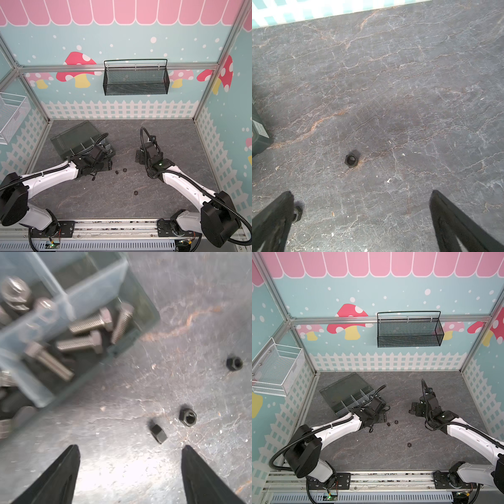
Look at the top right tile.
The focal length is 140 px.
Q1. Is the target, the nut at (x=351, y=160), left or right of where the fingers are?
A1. Left

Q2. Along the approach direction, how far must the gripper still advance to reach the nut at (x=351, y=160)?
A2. ~0.13 meters

